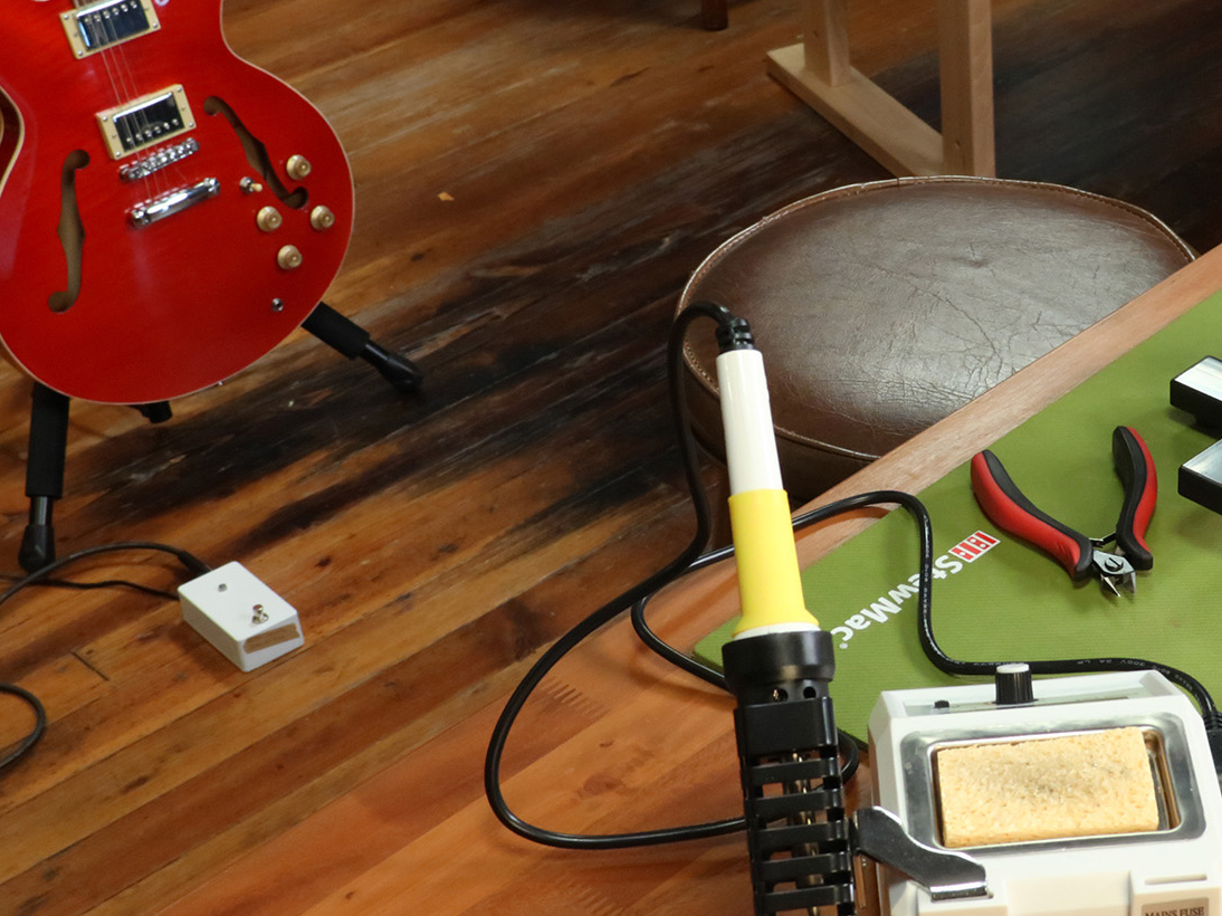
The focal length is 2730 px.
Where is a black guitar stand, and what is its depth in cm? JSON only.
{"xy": [159, 413], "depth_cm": 245.4}
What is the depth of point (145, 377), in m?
2.269
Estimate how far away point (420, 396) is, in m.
2.498
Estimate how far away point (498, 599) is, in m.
2.205
